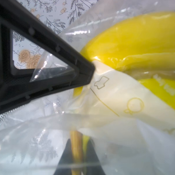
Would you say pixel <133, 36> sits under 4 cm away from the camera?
Nope
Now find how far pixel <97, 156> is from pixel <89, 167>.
The 3D distance between pixel <89, 167> and pixel <97, 156> comes to 1.1 cm.
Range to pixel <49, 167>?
Pixel <49, 167> appears at a camera distance of 14.9 cm.
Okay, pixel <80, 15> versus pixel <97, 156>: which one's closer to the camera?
Comparing how far pixel <80, 15> and pixel <97, 156> are from the camera, the nearer is pixel <97, 156>.
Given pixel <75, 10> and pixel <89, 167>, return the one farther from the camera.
Comparing pixel <75, 10> with pixel <89, 167>, the object at greater depth is pixel <75, 10>.
